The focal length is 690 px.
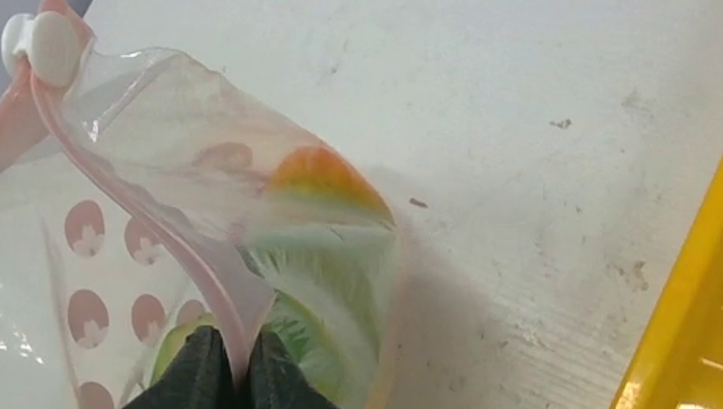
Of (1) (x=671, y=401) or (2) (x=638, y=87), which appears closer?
(1) (x=671, y=401)

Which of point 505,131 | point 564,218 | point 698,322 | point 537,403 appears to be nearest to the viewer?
point 698,322

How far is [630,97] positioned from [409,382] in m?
0.20

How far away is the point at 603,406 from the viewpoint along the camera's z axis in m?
0.36

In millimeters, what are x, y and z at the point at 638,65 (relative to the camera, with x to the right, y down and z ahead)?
(152, -77, 420)

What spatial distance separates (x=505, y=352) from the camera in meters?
0.38

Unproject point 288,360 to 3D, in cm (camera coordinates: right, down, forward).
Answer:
(-1.3, 2.7, 11.7)

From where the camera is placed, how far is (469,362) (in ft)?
1.27

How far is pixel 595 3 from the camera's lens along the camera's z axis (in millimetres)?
443

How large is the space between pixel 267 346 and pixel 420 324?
28.9 centimetres

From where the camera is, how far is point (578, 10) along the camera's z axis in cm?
44.6

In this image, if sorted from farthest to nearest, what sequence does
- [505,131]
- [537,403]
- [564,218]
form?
[505,131], [564,218], [537,403]

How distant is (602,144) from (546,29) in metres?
0.09

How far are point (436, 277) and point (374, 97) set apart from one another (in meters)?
0.14

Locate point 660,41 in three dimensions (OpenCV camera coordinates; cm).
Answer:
(16.3, -8.9, 42.0)

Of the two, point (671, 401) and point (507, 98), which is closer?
point (671, 401)

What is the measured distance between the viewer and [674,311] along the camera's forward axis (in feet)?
1.00

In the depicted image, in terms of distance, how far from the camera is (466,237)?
1.364 ft

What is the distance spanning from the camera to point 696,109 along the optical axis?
1.307ft

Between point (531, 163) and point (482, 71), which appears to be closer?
point (531, 163)

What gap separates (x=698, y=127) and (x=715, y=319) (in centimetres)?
10.4

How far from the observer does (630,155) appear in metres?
0.40

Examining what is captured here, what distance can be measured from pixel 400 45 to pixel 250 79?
4.59 inches
